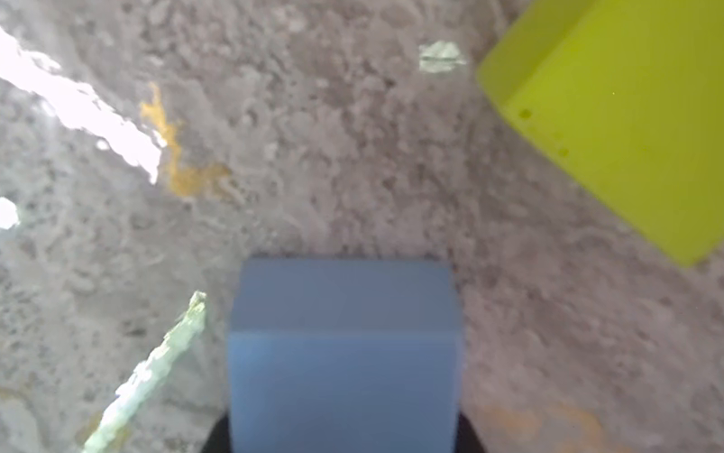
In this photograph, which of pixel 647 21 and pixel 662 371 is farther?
pixel 662 371

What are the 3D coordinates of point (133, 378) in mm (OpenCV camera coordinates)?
(-35, 21, 97)

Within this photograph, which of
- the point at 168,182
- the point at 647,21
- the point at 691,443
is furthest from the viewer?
the point at 691,443

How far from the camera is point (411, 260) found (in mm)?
87

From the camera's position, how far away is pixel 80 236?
0.084 m

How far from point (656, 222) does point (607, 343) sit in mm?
33

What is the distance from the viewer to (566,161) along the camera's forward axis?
65 millimetres

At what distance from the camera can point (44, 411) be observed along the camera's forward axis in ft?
0.325

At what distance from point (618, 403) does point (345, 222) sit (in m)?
0.052

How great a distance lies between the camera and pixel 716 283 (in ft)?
0.304

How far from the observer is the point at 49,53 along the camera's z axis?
0.234ft

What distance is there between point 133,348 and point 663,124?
7.7 cm

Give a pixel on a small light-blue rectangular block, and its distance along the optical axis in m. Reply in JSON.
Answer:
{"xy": [343, 417], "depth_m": 0.081}

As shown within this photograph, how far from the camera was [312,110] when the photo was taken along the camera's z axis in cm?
7.7

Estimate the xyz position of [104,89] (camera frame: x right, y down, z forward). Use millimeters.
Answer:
(-33, -16, 74)

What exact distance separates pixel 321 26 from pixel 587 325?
0.057 m

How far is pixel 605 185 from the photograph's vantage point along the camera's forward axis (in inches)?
2.61

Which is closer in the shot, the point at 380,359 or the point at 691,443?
the point at 380,359
